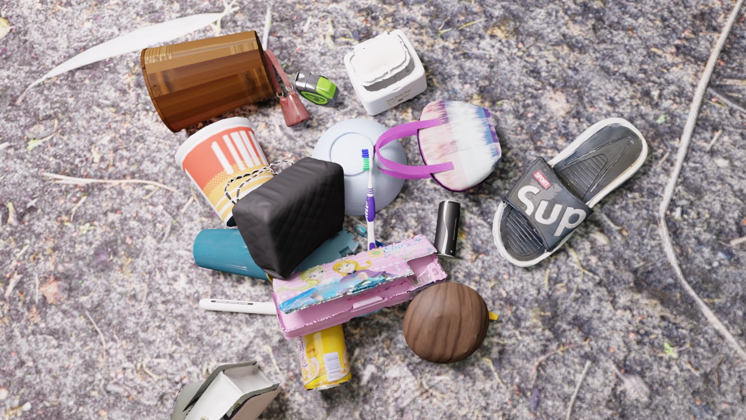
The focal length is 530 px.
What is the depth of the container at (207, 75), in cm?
83.2
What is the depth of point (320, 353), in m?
0.704
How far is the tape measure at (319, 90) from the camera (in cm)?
83.3
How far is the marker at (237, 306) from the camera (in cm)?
79.4
